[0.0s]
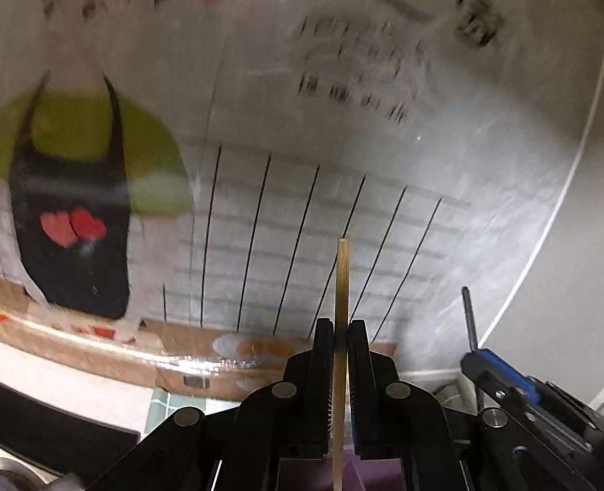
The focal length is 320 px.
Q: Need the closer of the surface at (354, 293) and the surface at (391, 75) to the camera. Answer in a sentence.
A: Of the surface at (354, 293) and the surface at (391, 75), the shallower in depth is the surface at (391, 75).
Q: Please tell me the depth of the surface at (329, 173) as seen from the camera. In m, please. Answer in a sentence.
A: Relative to the camera, the surface at (329, 173) sits at a depth of 0.255 m.
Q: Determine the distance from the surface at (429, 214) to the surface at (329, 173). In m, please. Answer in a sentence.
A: The vector from the surface at (429, 214) to the surface at (329, 173) has a length of 0.109 m.
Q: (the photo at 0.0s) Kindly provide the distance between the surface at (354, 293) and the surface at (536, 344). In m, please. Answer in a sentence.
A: Measured point to point, the surface at (354, 293) and the surface at (536, 344) are 0.251 m apart.
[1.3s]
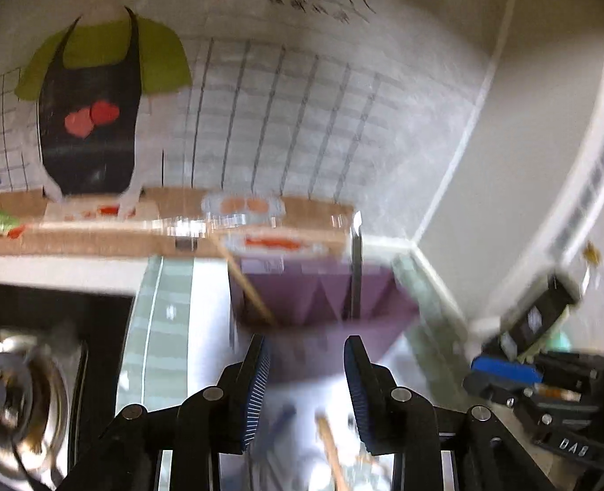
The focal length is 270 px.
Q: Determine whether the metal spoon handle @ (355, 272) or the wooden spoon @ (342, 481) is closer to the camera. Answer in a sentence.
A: Between the metal spoon handle @ (355, 272) and the wooden spoon @ (342, 481), the one that comes first in depth is the wooden spoon.
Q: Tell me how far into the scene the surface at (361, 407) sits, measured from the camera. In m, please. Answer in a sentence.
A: The surface at (361, 407) has a depth from the camera of 0.074 m.
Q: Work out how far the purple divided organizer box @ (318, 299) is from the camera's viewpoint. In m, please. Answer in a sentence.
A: Measured from the camera, the purple divided organizer box @ (318, 299) is 0.293 m away.
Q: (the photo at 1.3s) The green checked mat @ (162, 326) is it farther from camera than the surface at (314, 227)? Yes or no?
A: no
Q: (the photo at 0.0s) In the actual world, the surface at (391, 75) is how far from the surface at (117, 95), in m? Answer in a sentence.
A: Going straight from the surface at (391, 75) to the surface at (117, 95) covers 0.222 m.
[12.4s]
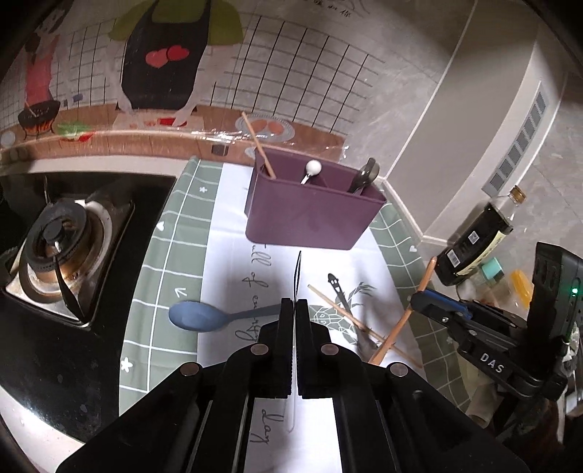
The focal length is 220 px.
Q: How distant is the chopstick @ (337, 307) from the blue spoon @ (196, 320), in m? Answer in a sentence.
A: The distance of the blue spoon @ (196, 320) from the chopstick @ (337, 307) is about 0.175 m.
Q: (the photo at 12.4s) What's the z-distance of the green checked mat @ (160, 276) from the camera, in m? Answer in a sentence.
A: The distance between the lens and the green checked mat @ (160, 276) is 0.227 m.
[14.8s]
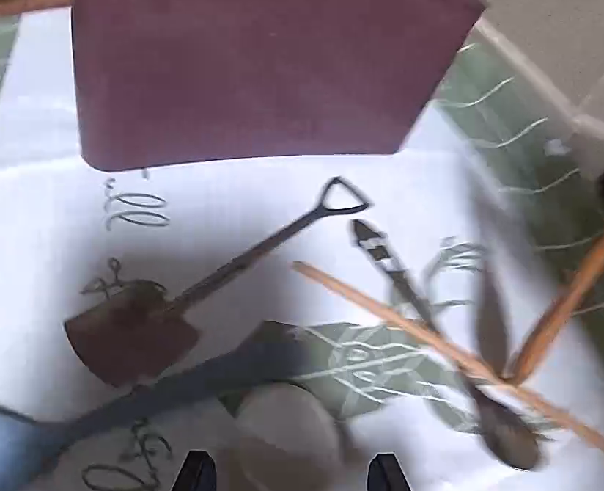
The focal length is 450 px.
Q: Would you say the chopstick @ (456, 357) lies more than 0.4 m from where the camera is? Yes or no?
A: no
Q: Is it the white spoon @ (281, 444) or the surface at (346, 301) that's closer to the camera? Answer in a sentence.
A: In the comparison between the white spoon @ (281, 444) and the surface at (346, 301), the closer to the camera is the white spoon @ (281, 444).
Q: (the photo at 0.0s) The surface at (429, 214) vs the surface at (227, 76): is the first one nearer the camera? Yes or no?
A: no
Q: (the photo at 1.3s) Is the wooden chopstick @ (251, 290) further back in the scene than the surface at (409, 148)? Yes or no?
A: no
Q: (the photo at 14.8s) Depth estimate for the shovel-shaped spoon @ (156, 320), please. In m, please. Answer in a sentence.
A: The estimated depth of the shovel-shaped spoon @ (156, 320) from the camera is 0.157 m.
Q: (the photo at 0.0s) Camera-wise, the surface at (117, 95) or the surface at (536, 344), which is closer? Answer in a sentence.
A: Out of the surface at (117, 95) and the surface at (536, 344), closest to the camera is the surface at (117, 95).
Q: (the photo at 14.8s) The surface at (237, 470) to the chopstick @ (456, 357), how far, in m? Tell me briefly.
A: Straight-line distance, the surface at (237, 470) to the chopstick @ (456, 357): 0.108 m.
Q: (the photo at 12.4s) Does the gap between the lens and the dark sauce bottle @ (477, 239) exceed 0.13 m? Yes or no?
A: yes
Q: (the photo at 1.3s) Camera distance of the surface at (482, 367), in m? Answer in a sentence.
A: The scene depth at the surface at (482, 367) is 0.149 m.
